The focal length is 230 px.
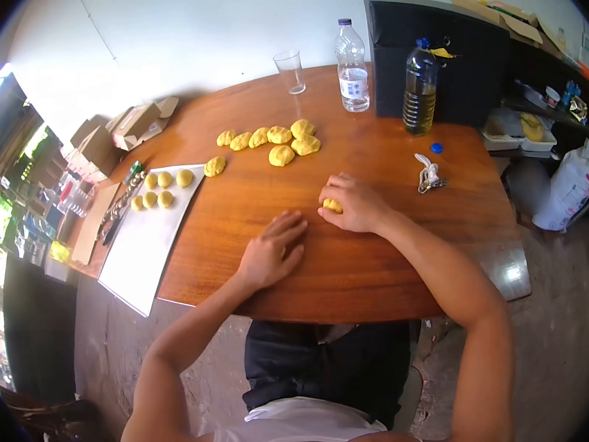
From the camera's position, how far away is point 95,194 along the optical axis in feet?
2.75

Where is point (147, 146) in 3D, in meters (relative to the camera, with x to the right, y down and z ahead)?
(-0.675, -0.339, 0.842)

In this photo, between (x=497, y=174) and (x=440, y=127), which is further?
(x=440, y=127)

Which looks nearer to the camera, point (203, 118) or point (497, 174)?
point (497, 174)

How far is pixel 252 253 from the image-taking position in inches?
14.99

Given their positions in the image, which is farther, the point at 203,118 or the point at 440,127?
the point at 203,118

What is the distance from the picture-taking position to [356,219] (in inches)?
14.58

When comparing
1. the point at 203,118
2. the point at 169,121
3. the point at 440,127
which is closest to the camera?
the point at 440,127

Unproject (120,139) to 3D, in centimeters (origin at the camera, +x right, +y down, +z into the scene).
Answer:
(-78.1, -36.1, 74.0)

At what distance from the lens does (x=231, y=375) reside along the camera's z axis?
974mm

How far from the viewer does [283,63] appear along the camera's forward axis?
60.6 centimetres

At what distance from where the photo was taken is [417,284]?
331 mm

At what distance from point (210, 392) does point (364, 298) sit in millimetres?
1188

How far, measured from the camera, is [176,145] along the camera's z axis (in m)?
0.75

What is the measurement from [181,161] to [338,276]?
0.61 metres

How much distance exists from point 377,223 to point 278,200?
0.22m

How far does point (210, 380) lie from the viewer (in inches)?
38.52

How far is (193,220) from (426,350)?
1.06m

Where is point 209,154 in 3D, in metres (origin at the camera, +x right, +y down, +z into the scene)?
(-0.261, -0.203, 0.642)

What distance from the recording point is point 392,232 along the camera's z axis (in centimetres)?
34.3

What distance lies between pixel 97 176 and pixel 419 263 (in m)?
1.40

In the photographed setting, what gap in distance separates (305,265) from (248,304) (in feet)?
0.42

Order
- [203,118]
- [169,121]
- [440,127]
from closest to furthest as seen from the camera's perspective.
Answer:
[440,127], [203,118], [169,121]
